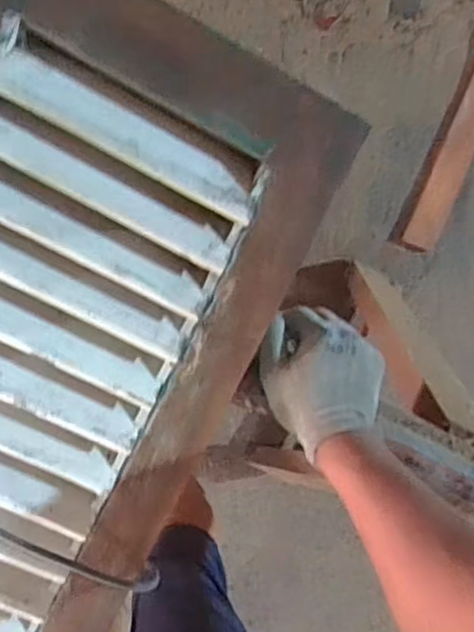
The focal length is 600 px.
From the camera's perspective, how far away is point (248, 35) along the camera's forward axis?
1164mm

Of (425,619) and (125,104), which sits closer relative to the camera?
(425,619)

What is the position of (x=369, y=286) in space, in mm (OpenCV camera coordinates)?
(229, -50, 1070)

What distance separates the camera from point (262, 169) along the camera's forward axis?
1.536ft

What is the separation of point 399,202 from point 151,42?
919 mm

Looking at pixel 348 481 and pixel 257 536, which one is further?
pixel 257 536

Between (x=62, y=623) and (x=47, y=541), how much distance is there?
0.076 meters

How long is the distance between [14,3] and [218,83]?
0.509 feet

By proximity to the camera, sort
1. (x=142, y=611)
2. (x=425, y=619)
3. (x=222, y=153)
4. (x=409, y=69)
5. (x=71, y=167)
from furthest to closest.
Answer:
(x=409, y=69)
(x=142, y=611)
(x=222, y=153)
(x=71, y=167)
(x=425, y=619)

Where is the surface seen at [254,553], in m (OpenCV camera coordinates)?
(0.037, 0.531, 1.325)

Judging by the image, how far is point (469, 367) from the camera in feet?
4.435

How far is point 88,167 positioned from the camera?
0.436m

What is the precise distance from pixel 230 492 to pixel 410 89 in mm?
910

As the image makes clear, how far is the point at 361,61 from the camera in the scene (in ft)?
3.998

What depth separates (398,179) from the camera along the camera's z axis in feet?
4.157

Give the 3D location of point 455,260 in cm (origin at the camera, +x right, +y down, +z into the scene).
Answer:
(45.7, -11.5, 130.8)

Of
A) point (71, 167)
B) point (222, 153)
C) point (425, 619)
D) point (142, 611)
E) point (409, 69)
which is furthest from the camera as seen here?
point (409, 69)

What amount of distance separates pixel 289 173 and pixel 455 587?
30.6cm

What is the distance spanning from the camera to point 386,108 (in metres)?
1.245

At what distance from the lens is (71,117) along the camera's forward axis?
1.397ft

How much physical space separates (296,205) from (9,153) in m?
0.219

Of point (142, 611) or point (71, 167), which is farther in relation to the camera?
point (142, 611)

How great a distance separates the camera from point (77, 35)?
0.428 meters
